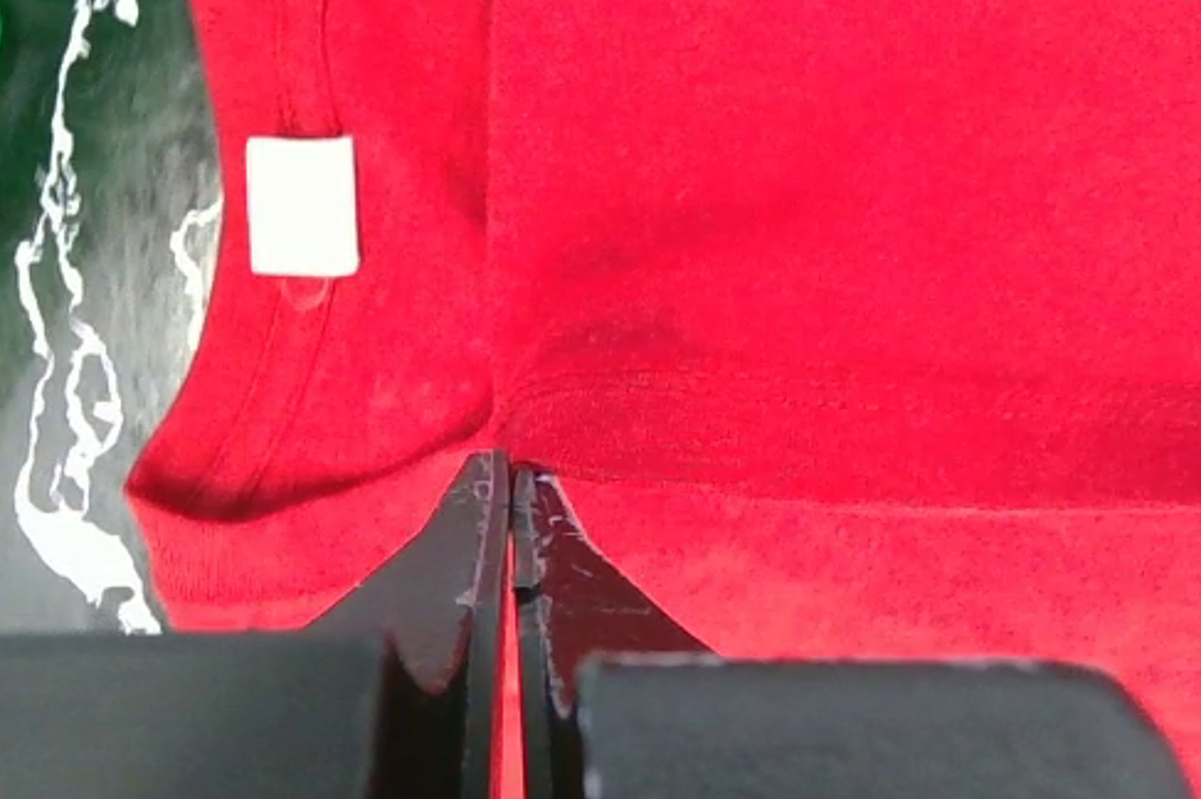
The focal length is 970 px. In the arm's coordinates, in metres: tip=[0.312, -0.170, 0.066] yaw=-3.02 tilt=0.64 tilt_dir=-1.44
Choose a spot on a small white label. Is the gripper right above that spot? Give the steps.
Small white label: at (302, 176)
Going straight down, the gripper lands at: (518, 409)
Offset right in the image ≈ -0.042 m
Offset up in the image ≈ 0.046 m
Image right, in the arm's axes = (cos(yaw), sin(yaw)) = (cos(-3.02), sin(-3.02)) = (-0.993, -0.121)
Image up, in the arm's axes = (-sin(yaw), cos(yaw)) = (0.121, -0.993)
Move = offset right × image right + offset up × image up = -0.042 × (-0.993, -0.121) + 0.046 × (0.121, -0.993) = (0.047, -0.041) m
Goal = tip + move = (0.312, -0.170) + (0.047, -0.041) = (0.359, -0.211) m
Distance to move = √(0.047² + (-0.041)²) = 0.062 m
Lined up (within 0.02 m)? 0.062 ≥ 0.02, so no
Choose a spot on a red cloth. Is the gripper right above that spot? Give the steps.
Red cloth: at (837, 200)
Going straight down, the gripper lands at: (518, 409)
Offset right in the image ≈ 0.059 m
Offset up in the image ≈ 0.044 m
Image right, in the arm's axes = (cos(yaw), sin(yaw)) = (cos(-3.02), sin(-3.02)) = (-0.993, -0.121)
Image up, in the arm's axes = (-sin(yaw), cos(yaw)) = (0.121, -0.993)
Move = offset right × image right + offset up × image up = 0.059 × (-0.993, -0.121) + 0.044 × (0.121, -0.993) = (-0.053, -0.051) m
Goal = tip + move = (0.312, -0.170) + (-0.053, -0.051) = (0.259, -0.221) m
Distance to move = √((-0.053)² + (-0.051)²) = 0.074 m
Lined up (within 0.02 m)? 0.074 ≥ 0.02, so no
